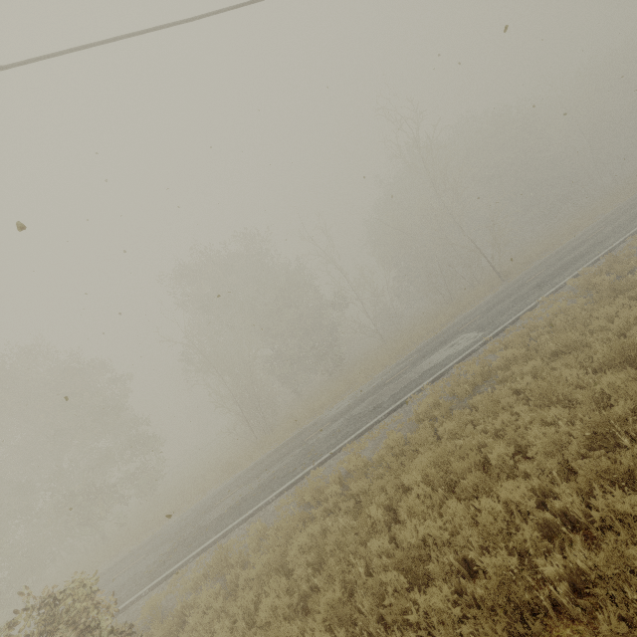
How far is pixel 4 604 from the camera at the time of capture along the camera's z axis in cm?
1886

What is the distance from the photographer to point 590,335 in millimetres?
8258

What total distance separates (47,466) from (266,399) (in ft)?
54.8

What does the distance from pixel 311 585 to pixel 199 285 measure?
1087 inches

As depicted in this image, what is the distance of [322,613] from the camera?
4793mm

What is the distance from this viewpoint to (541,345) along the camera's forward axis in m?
9.46

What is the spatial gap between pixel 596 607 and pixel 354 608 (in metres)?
3.26

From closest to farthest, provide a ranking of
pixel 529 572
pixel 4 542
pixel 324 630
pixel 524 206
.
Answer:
pixel 529 572 < pixel 324 630 < pixel 4 542 < pixel 524 206

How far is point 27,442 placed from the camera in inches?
939

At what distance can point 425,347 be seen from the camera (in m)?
18.4

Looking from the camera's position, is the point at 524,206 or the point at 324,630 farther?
the point at 524,206

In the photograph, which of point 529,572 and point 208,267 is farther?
point 208,267

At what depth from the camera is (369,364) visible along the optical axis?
84.8ft

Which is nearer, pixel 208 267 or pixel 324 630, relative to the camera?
pixel 324 630

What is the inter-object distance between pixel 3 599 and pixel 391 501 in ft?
91.1

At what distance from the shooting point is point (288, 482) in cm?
1193

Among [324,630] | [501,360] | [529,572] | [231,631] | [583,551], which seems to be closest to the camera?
[583,551]

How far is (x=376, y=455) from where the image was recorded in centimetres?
919

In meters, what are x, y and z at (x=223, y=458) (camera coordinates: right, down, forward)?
(-7.69, 11.32, 25.78)

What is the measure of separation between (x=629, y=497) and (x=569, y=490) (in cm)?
105
